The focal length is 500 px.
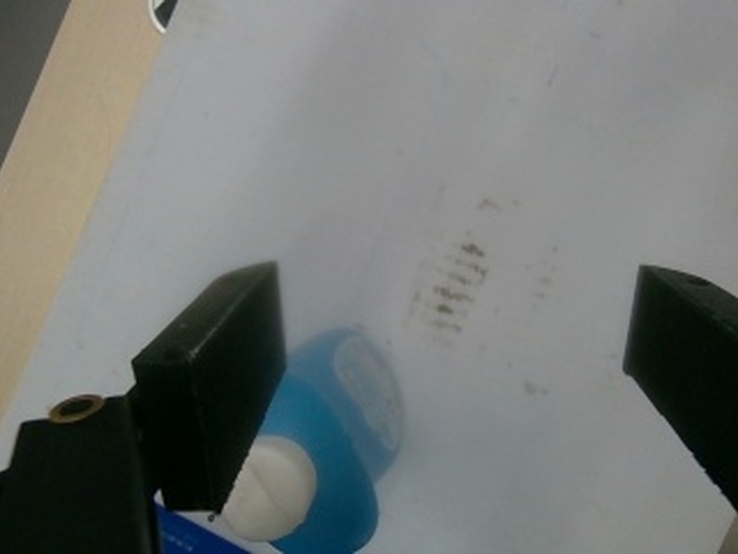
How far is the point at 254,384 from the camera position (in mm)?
90

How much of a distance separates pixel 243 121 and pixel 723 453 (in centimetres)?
35.2

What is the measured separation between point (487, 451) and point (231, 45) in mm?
338

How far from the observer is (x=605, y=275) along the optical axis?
0.326 metres

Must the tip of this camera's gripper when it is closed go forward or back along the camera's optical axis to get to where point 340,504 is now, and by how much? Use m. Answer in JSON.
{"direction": "forward", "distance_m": 0.074}

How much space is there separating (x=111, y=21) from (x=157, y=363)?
42.4cm

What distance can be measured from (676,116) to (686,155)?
27 millimetres

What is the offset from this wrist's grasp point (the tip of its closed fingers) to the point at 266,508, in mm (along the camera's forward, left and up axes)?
(49, 50, -66)

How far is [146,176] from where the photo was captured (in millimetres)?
374

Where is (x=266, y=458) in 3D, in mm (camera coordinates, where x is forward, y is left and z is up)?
(166, 33, -59)

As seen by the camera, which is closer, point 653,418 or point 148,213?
point 653,418

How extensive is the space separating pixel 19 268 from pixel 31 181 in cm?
6.9

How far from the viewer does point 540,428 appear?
33.3cm

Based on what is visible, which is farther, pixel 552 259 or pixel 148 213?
pixel 148 213

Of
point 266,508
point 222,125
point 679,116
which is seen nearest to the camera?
point 266,508

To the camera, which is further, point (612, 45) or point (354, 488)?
point (612, 45)

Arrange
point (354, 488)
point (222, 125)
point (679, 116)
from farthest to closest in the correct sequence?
point (222, 125) > point (679, 116) > point (354, 488)

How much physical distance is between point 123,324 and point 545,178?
1.043ft

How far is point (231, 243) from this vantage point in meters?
0.365

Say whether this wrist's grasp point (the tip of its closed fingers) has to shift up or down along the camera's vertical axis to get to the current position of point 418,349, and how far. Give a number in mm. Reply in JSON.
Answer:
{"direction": "down", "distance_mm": 43}

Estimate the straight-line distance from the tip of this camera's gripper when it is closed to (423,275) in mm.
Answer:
233

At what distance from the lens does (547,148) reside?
33.1 centimetres

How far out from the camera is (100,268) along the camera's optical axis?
380 mm

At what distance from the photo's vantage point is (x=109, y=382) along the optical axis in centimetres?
37.9

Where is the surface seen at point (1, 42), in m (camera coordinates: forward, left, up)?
(1.189, 0.826, 0.529)

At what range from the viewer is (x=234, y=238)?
1.195 ft

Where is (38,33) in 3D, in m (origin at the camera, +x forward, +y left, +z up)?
(1.173, 0.738, 0.546)
